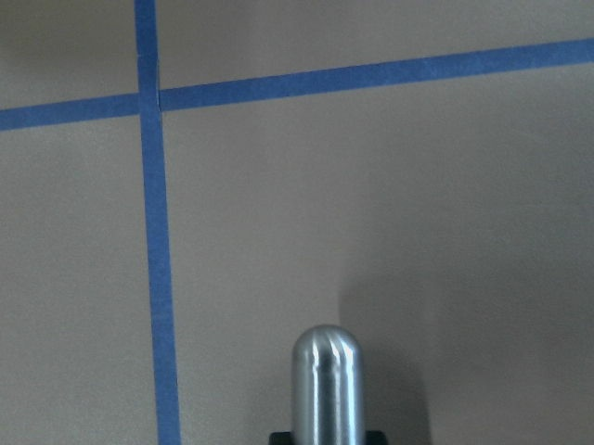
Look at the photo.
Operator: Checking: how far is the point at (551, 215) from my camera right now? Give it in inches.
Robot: 6.5
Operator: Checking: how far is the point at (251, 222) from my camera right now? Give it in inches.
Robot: 7.1
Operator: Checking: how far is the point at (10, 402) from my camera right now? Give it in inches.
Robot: 7.4
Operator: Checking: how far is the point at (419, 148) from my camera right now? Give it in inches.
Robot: 6.8
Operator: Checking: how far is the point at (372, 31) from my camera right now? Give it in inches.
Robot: 7.0
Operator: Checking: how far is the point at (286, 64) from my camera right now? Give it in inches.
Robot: 7.1
